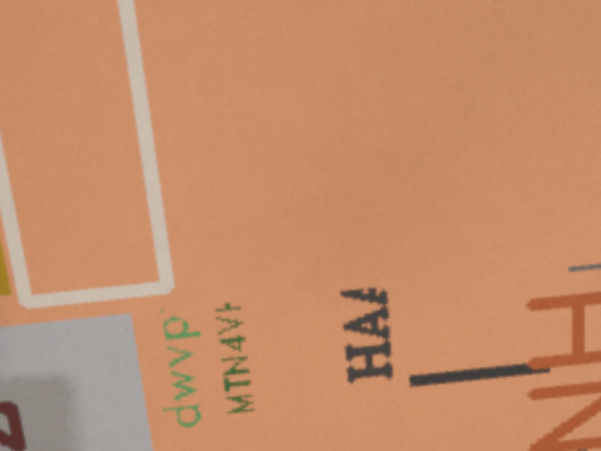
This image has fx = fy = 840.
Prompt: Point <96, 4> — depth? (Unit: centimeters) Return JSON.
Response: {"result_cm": 9.1}

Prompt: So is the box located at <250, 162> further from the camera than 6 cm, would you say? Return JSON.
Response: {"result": true}

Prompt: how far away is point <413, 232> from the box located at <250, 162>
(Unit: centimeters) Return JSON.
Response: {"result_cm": 2.2}

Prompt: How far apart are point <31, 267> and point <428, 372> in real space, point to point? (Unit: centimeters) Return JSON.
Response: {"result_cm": 5.1}

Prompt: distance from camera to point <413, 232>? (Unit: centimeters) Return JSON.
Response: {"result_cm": 10.3}

